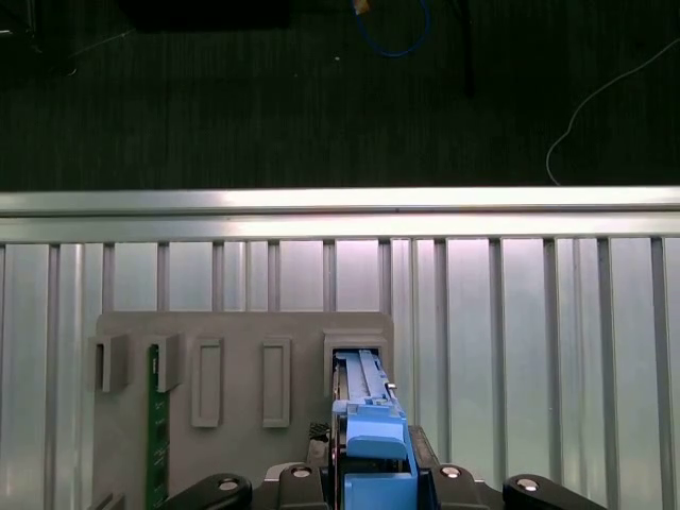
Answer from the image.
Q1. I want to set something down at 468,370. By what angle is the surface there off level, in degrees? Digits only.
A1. 0

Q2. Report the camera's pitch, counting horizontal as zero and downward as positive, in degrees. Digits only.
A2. 87

